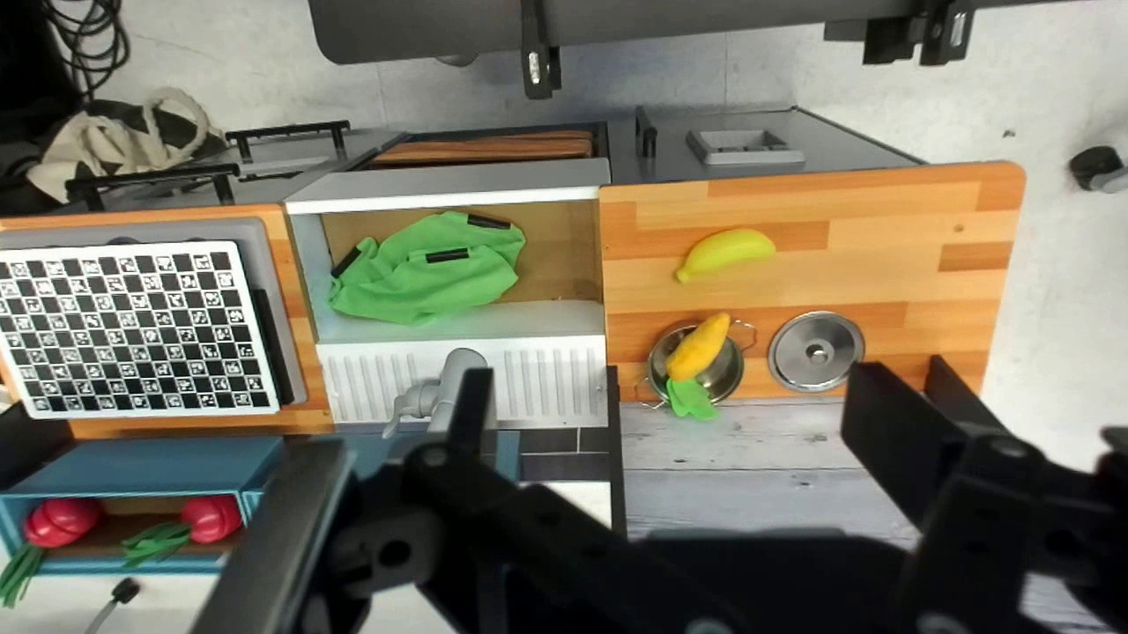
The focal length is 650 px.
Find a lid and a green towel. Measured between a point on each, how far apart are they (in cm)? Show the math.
Lid: at (816, 349), depth ≈ 66.0 cm
Green towel: at (401, 287), depth ≈ 76.4 cm
Gap across the image ≈ 45.5 cm
Depth gap = 76.4 - 66.0 = 10.4 cm
Straight-line distance = √(gap across the image² + depth gap²) = √(45.5² + 10.4²) = 46.7 cm
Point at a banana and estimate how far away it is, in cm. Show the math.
Pixel: (738, 245)
Opposite edges: (683, 263), (768, 237)
Apparent size = √((768 - 683)² + (263 - 237)²) = 89 px
Physical size ≈ 8.2 cm
Depth = focal length × physical size / apparent size = 650 × 8.2 / 89 = 59.9 cm
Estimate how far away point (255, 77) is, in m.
1.180
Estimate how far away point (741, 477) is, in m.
0.588
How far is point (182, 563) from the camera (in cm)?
62.8
